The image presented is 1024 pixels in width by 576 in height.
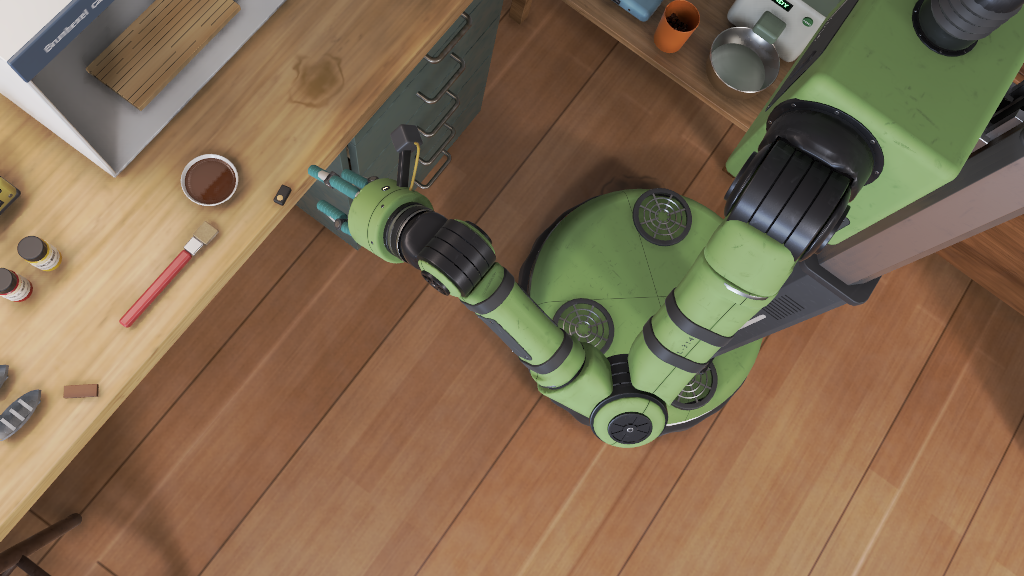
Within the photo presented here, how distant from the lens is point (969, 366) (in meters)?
2.09

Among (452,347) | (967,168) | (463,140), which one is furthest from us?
(463,140)

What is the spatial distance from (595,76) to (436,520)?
120.3 centimetres

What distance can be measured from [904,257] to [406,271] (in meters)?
1.21

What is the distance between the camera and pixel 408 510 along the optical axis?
1824mm

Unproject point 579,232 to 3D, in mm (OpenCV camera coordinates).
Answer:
(149, -123, 1783)

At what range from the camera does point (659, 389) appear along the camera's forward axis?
2.942 feet

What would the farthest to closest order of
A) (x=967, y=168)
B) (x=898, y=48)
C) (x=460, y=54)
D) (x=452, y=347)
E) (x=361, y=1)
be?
(x=452, y=347) > (x=460, y=54) > (x=361, y=1) > (x=967, y=168) > (x=898, y=48)

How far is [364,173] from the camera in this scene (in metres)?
1.46

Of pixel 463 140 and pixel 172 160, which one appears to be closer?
pixel 172 160

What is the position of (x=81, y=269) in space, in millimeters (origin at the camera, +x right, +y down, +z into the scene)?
(-544, -23, 1018)

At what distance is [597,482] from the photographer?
1.90 metres

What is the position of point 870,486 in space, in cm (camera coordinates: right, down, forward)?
(88.2, 48.8, 198.0)

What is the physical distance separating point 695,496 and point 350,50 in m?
1.32

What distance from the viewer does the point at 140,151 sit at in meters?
1.06

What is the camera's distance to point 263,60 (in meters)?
1.12

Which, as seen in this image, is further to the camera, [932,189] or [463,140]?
[463,140]

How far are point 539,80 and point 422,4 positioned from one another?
3.228 feet

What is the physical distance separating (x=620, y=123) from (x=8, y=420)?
1.58 meters

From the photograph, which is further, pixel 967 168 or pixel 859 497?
pixel 859 497

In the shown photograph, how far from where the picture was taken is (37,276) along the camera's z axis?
1.01m

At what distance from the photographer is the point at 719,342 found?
2.799ft

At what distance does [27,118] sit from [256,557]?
1.08 meters
